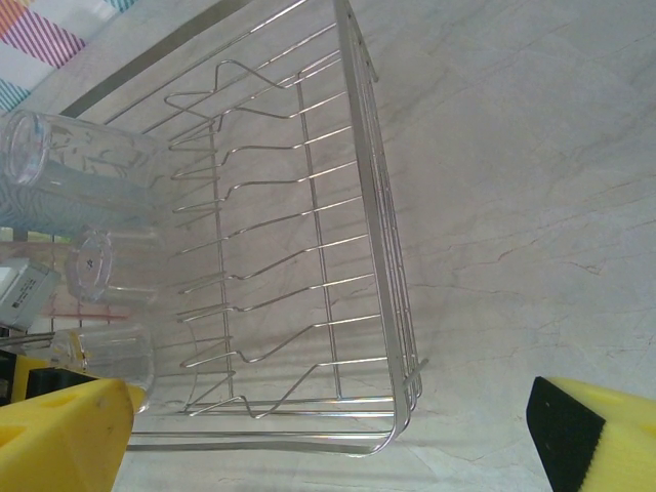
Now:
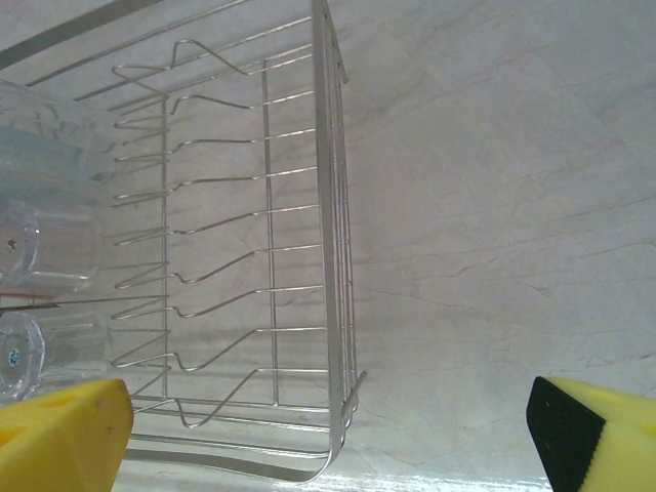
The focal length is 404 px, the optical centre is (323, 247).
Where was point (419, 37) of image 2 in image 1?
[440, 36]
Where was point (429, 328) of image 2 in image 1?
[474, 316]
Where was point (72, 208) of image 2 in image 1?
[134, 229]
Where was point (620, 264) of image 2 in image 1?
out of view
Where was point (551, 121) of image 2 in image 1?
[581, 96]
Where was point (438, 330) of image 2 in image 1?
[482, 318]
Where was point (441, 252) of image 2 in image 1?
[479, 239]
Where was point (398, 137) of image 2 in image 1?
[427, 133]
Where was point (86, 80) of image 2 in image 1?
[144, 119]
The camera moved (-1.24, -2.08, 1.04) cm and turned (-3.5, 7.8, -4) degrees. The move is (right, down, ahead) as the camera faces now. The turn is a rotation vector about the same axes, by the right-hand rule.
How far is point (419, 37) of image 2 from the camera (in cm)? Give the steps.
Same point in image 1: (440, 36)
Lens distortion: small
Without the rotation = (440, 36) rotated by (3.5, -7.8, 4) degrees = (400, 18)
Parallax in x = 400 - 419 = -19 px
Pixels from centre = 400 - 323 = 77 px
Depth = (focal length * move right - pixels from centre * move ahead) / parallax = (404 * (-1.24) - 77 * 1.04) / (-19) = (-500.96 - 80.08) / (-19) = -581.04 / (-19) = 30.6 cm
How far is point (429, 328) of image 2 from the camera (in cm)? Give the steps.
Same point in image 1: (474, 316)
Lens distortion: small
Without the rotation = (474, 316) rotated by (3.5, -7.8, 4) degrees = (409, 297)
Parallax in y = 297 - 328 = -31 px
Pixels from centre = 297 - 247 = 50 px
Depth = (focal length * move down - pixels from centre * move ahead) / parallax = (404 * (-2.08) - 50 * 1.04) / (-31) = (-840.32 - 52) / (-31) = -892.32 / (-31) = 28.8 cm
